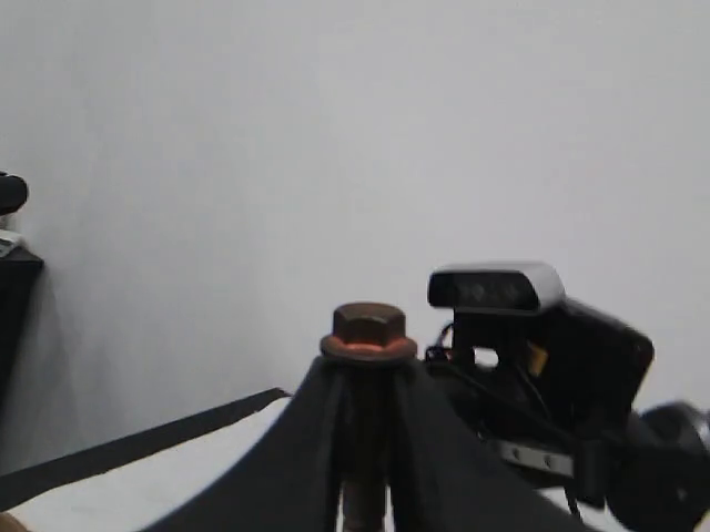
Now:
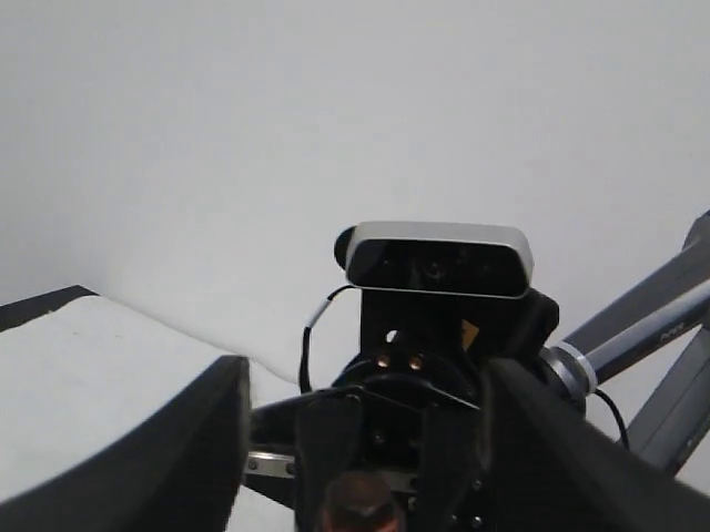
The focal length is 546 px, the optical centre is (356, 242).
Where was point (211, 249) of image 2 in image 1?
hidden
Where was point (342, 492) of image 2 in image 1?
moved
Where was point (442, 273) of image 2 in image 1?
moved
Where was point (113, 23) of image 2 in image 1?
[301, 157]
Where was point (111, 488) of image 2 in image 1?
on the gripper
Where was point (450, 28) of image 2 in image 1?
[602, 121]
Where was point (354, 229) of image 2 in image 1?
moved
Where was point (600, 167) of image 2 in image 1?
out of view
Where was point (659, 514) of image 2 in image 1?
on the gripper
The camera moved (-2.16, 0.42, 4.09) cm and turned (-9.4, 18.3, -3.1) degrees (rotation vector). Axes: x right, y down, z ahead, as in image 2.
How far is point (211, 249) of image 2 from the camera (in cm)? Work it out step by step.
Match in image 1: hidden, so can't triangulate
Estimated depth ~ 78.3 cm
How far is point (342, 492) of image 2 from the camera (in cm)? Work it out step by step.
Match in image 1: it moved, so can't triangulate
Estimated depth ~ 13.2 cm
